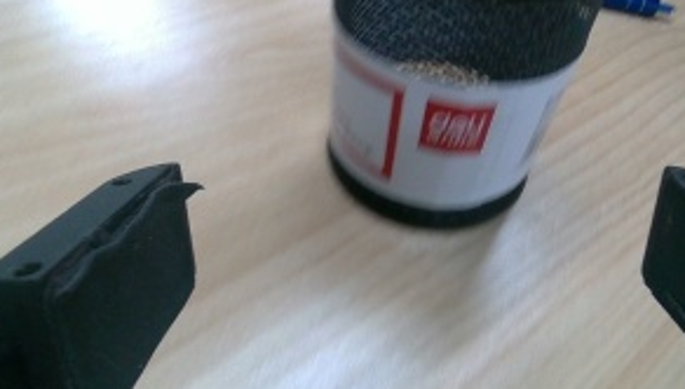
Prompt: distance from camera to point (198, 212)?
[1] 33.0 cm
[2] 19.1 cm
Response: 2

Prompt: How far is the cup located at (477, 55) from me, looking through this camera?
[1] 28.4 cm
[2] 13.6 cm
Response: 2

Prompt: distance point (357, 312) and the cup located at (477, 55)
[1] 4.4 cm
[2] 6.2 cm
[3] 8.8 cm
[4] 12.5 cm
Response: 3

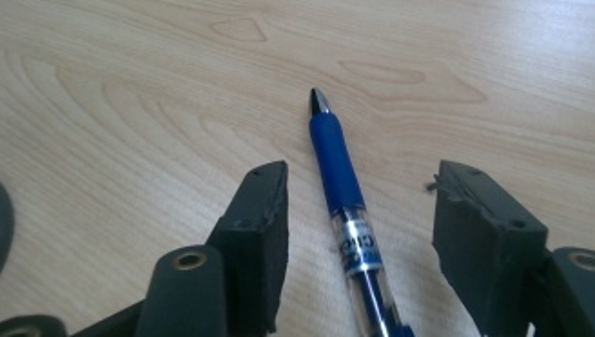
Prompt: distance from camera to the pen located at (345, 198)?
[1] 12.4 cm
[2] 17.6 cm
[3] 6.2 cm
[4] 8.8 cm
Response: 1

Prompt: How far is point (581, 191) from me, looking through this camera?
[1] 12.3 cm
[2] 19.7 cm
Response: 1

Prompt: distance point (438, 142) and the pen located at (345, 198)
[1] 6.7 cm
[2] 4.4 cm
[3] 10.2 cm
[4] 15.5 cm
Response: 2

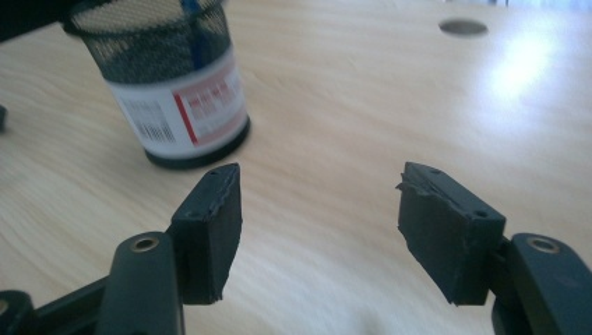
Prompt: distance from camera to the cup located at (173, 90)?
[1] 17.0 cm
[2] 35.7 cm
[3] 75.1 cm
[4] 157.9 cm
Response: 1

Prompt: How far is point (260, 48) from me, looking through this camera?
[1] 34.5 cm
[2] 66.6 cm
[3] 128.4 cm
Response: 1

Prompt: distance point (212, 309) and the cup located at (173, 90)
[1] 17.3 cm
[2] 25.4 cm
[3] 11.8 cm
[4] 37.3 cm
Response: 3

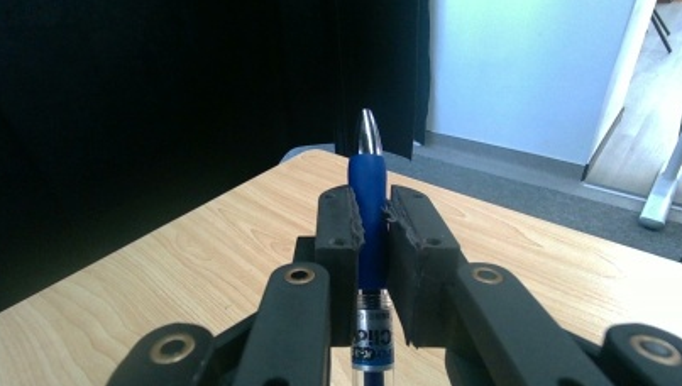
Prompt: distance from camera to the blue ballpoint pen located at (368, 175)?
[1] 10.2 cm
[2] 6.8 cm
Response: 1

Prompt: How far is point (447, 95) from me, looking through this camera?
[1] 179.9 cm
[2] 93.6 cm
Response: 1

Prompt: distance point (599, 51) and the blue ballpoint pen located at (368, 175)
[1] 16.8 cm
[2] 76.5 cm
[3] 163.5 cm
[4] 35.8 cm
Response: 3

